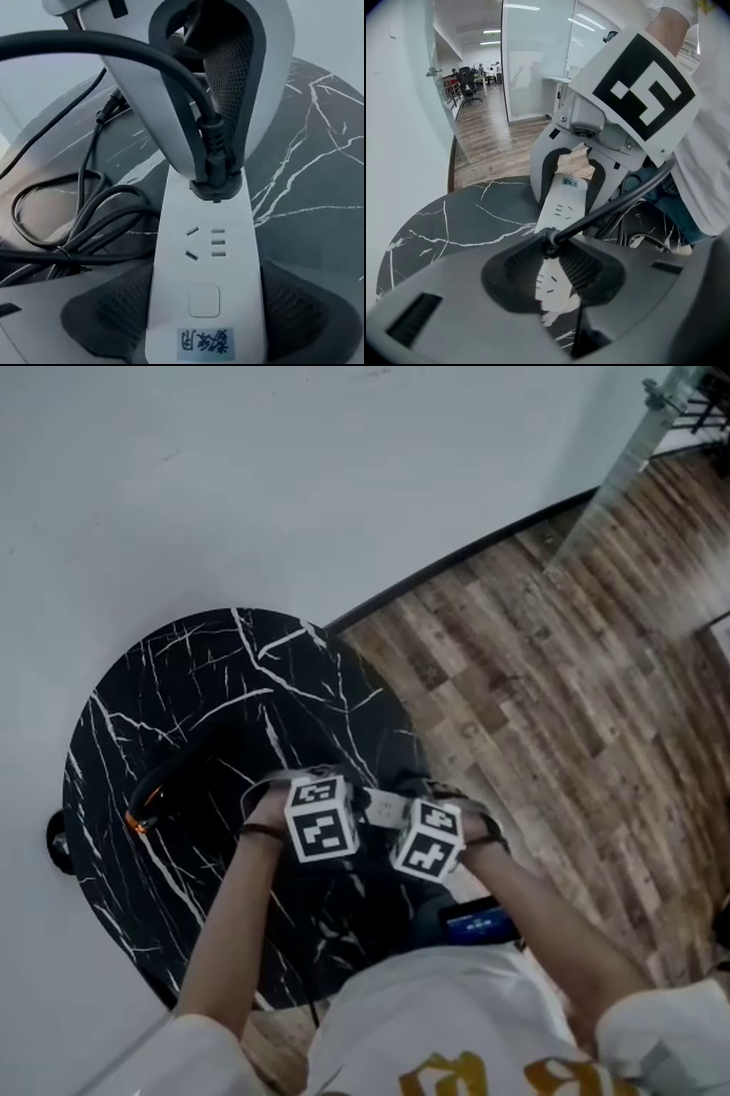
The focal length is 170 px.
Compute the depth of the plug at (214, 179) in camera coordinates. I need it in millimeters. No need to be exact. Say it as you would aloud. -> One hundred millimetres.
Camera-to-point (330, 133) range in millimeters? No need to be exact. Say it as you would aloud. -> One hundred forty-eight millimetres.
How far into the scene is the power strip at (202, 274), counting from the camera in millimeters? No need to be exact. Say it as you would aloud. -> Eighty-three millimetres.
By what amount is point (120, 143) deeper than point (356, 267) in millimeters? No need to be exact. Say it as you would aloud. -> One hundred thirty-four millimetres.
Camera distance of point (174, 74) in millimeters? No need to be exact. Say it as you would aloud. -> Sixty-two millimetres.
